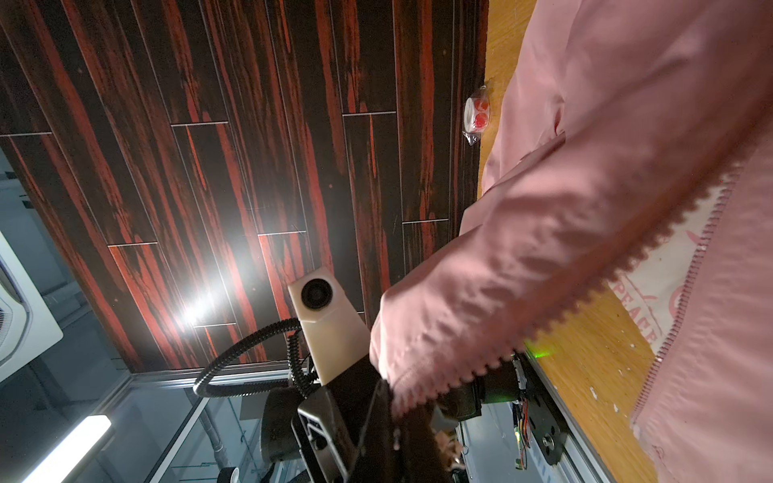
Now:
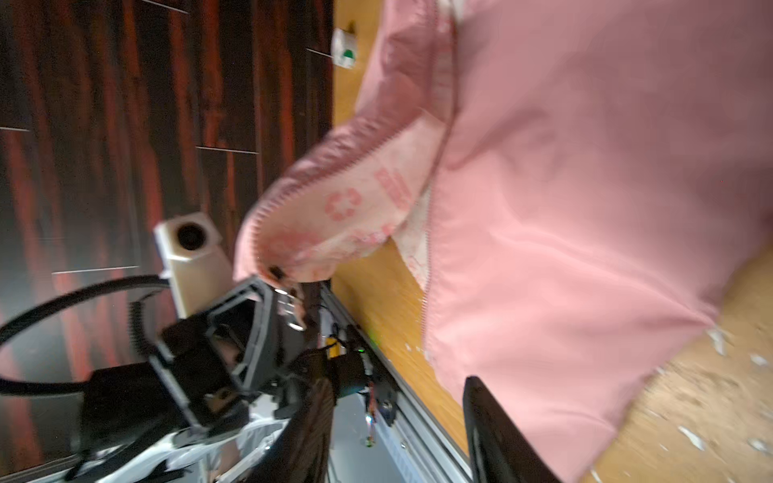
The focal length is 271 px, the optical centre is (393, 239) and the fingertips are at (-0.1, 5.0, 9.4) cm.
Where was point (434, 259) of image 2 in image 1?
[698, 307]
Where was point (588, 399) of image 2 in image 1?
out of view
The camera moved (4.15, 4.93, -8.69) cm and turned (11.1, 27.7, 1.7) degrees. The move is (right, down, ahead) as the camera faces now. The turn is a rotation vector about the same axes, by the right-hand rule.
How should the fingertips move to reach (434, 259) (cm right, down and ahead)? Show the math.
Match in image 1: (698, 307)
Lens distortion: small
With the camera's turn undone = (698, 307) rotated by (-11.1, -27.7, -1.7) degrees = (505, 331)
Parallax in y = 331 - 259 = 72 px
Pixels from centre = 331 - 239 = 92 px
Depth = (focal length * move down - pixels from centre * move ahead) / parallax = (271 * 4.93 - 92 * (-8.69)) / 72 = (1336.03 - (-799.48)) / 72 = 2135.51 / 72 = 29.7 cm
Right of the camera ≈ 4.5 cm
Down from the camera ≈ 2.0 cm
From the fingertips = (right, down, depth) - fingertips = (4.5, 2.0, 29.7) - (-0.1, 5.0, 9.4) = (4.6, -3.0, 20.3) cm
Between the fingers? no
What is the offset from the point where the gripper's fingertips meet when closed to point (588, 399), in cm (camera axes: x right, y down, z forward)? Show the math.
Match in image 1: out of view, so can't triangulate
Depth by eye ≈ 18.0 cm
Right of the camera ≈ 12.9 cm
Down from the camera ≈ 10.0 cm
From the fingertips = (right, down, depth) - fingertips = (12.9, 10.0, 18.0) - (-0.1, 5.0, 9.4) = (13.0, 5.0, 8.6) cm
Between the fingers? no
